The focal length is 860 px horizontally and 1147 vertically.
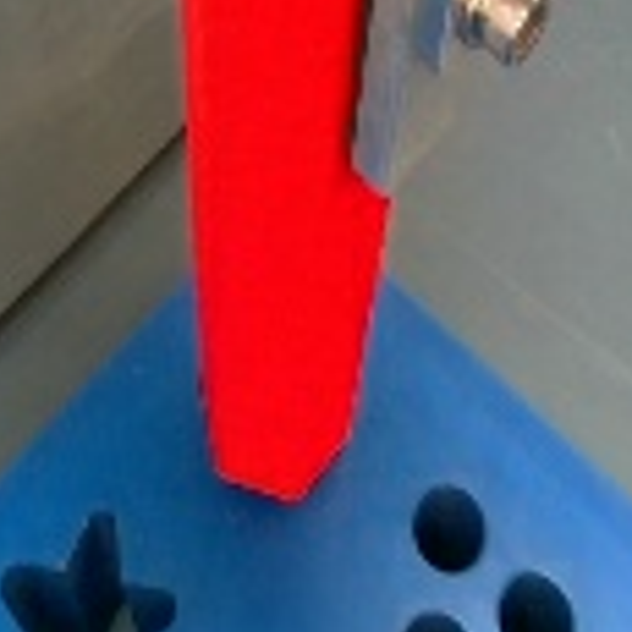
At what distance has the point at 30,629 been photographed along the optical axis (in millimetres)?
239

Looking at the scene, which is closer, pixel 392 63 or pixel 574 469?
pixel 392 63

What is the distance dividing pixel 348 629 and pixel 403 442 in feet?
0.14

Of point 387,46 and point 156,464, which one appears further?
point 156,464

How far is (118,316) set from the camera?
1.038 feet

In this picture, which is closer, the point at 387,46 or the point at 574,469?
the point at 387,46

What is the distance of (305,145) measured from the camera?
0.14 meters

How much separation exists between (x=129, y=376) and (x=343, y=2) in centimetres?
14.5

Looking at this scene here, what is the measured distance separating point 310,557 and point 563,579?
2.50 inches

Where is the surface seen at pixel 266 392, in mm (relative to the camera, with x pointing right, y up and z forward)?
(-11, -12, 189)

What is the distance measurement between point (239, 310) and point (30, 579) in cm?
9.7

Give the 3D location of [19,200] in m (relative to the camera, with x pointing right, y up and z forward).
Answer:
(-0.109, 0.032, 0.308)

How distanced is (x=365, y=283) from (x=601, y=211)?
19.9cm

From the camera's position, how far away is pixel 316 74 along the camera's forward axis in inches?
5.28

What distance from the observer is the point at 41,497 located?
0.23 metres

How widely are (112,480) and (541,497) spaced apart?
0.375 ft

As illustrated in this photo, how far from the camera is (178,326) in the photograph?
0.26m

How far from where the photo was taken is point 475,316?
320 millimetres

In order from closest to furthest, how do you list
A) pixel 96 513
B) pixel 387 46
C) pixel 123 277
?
1. pixel 387 46
2. pixel 96 513
3. pixel 123 277

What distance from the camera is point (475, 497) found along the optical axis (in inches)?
9.24

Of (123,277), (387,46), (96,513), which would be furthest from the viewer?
(123,277)

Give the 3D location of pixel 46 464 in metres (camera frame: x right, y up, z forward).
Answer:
(-0.075, -0.031, 0.236)

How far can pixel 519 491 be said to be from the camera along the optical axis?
9.29 inches
